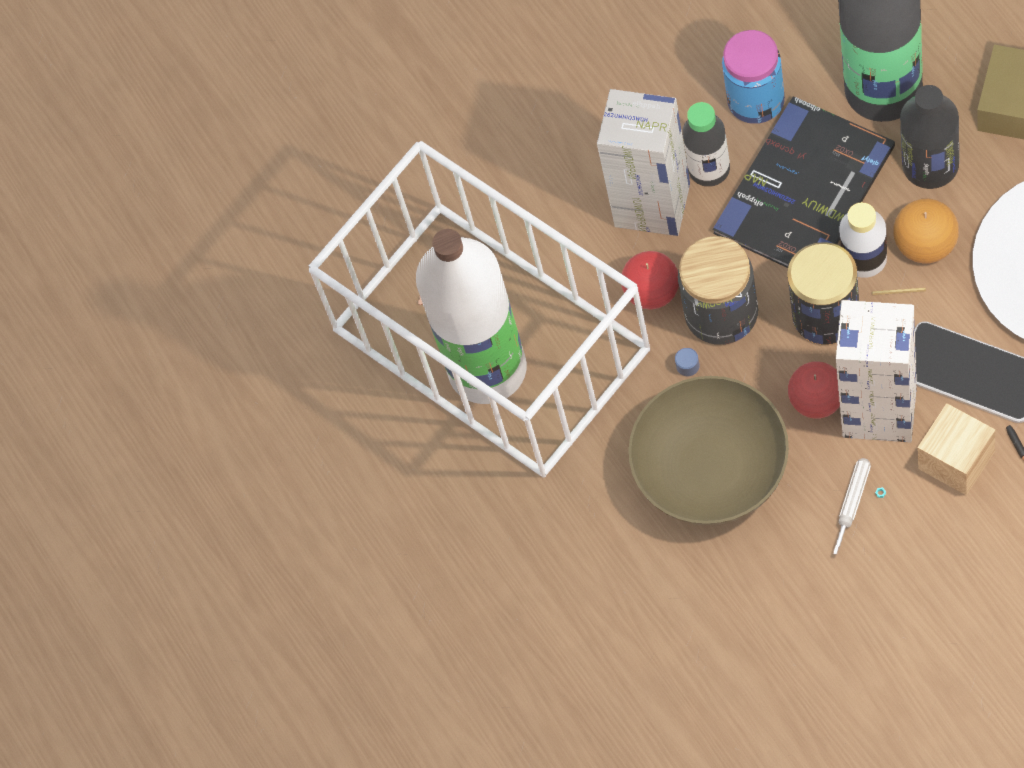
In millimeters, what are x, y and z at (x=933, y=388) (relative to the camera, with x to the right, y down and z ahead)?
(454, 5, 3586)

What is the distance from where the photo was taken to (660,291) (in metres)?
3.630

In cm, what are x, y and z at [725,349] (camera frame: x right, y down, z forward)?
(23.4, -3.8, 364.5)

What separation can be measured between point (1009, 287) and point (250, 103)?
90.0 cm

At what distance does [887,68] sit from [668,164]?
270 millimetres

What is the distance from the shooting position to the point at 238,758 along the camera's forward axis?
3521mm

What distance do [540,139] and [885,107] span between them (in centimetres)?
39.2

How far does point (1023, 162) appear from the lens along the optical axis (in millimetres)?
3692

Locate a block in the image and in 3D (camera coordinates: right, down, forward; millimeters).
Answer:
(956, 449), at (467, 69, 3499)

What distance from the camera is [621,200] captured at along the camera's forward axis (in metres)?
3.656

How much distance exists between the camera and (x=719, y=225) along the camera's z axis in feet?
12.122

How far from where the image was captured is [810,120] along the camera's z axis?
3734 mm

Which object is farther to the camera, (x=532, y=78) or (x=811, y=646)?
(x=532, y=78)

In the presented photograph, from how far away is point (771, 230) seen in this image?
3684 mm

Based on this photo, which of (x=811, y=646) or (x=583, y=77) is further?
(x=583, y=77)

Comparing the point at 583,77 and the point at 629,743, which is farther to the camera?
the point at 583,77

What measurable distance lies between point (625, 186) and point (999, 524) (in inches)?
21.43

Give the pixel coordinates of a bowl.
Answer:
(708, 450)

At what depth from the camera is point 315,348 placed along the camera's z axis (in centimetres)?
370.8
